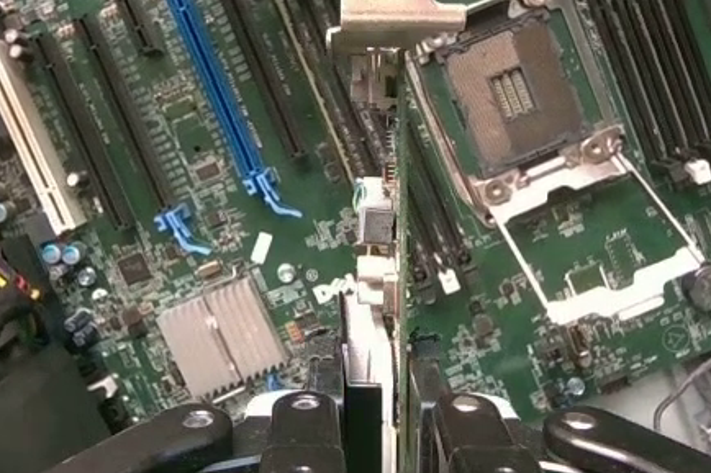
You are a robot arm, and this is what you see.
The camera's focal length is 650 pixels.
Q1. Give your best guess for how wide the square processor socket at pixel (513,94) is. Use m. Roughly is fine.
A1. 0.05

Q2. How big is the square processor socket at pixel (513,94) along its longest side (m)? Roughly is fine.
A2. 0.07

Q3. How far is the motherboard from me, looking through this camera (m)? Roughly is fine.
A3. 0.28

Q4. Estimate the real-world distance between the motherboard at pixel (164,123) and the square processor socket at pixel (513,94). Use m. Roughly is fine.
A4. 0.15

